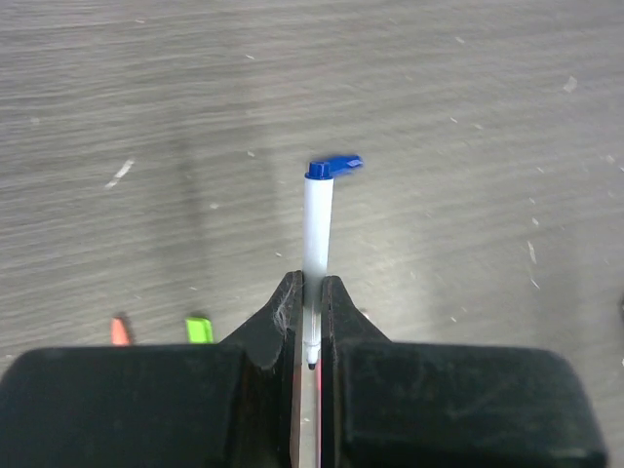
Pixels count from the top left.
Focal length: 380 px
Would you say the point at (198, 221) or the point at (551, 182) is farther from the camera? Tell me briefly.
It would be the point at (551, 182).

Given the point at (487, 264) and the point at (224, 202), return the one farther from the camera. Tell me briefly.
The point at (487, 264) is the more distant one.

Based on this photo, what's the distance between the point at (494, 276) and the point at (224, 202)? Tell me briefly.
About 22 centimetres, straight-line.

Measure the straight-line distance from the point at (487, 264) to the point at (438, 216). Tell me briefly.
roughly 6 centimetres

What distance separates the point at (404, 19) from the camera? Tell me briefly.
It's roughly 27 centimetres from the lens.

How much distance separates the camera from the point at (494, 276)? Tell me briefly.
About 30 centimetres from the camera.

